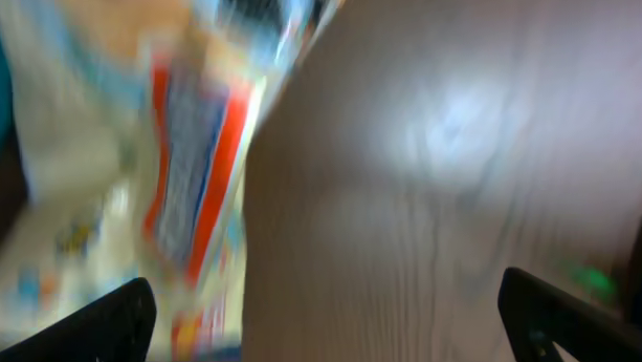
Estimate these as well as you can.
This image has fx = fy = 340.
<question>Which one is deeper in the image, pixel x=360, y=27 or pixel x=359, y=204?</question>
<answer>Pixel x=359, y=204.</answer>
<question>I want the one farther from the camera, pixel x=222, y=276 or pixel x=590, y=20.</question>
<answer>Pixel x=590, y=20.</answer>
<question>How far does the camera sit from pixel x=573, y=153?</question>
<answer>25.2 cm.</answer>
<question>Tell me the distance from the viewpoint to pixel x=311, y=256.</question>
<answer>21.9 cm.</answer>
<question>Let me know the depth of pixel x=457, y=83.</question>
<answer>20.9 cm.</answer>
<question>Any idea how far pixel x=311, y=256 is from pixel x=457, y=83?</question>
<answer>14.2 cm.</answer>
